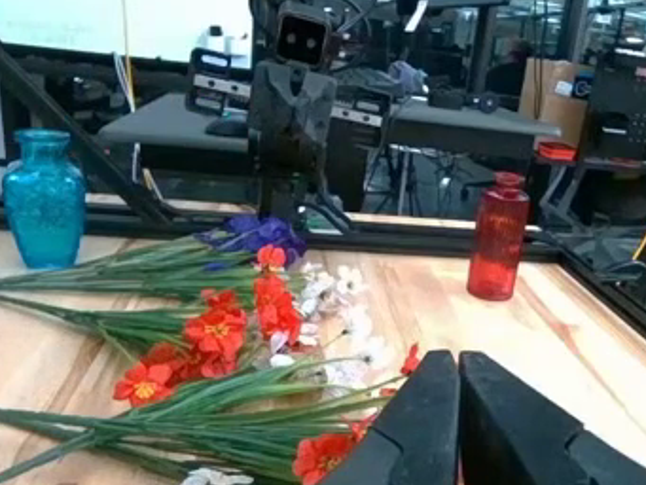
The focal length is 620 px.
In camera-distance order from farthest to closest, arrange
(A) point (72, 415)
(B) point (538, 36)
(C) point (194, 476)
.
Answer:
(B) point (538, 36) → (A) point (72, 415) → (C) point (194, 476)

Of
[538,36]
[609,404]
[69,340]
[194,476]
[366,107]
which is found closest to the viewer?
[194,476]

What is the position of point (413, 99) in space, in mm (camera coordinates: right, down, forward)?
(99, -152, 653)

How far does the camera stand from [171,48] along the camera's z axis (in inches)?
125.88

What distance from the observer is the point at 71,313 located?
52.7cm

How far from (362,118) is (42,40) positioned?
9.976 feet

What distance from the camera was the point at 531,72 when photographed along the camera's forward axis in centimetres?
241.2

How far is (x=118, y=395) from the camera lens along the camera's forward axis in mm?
409

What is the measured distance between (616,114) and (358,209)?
1.558 metres

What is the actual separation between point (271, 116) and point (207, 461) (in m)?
0.301

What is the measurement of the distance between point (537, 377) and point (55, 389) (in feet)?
1.177

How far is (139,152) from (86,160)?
34.3 centimetres

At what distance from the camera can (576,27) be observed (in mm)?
3357

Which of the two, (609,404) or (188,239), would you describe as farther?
(188,239)

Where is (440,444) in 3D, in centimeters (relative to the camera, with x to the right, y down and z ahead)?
(1.3, 2.3, 6.8)

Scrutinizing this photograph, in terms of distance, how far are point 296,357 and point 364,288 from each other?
0.175 meters

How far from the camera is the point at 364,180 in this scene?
1.095 m

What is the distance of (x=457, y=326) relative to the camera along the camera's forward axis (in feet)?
1.888

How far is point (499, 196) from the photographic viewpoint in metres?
0.613

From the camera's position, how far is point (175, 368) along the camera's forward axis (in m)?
0.423

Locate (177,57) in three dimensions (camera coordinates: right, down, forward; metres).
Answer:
(-0.704, -0.912, 3.213)

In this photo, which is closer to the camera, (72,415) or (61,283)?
(72,415)

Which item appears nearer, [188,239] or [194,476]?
[194,476]
